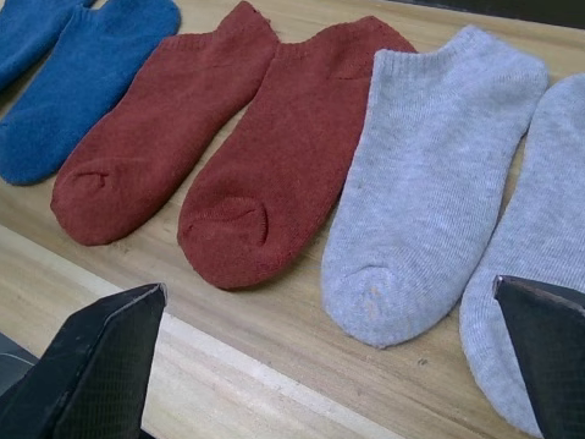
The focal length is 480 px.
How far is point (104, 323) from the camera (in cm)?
7.5
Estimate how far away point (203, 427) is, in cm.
22.0
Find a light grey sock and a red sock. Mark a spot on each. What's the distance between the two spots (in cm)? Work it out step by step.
Light grey sock: pixel (450, 111), depth ≈ 24.4 cm
Red sock: pixel (264, 192), depth ≈ 25.0 cm
Offset across the image ≈ 10.4 cm
Depth offset = 25.0 − 24.4 = 0.6 cm
Straight-line distance = √(offset across the image² + depth offset²) = √(10.4² + 0.6²) = 10.4 cm
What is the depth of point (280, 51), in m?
0.297
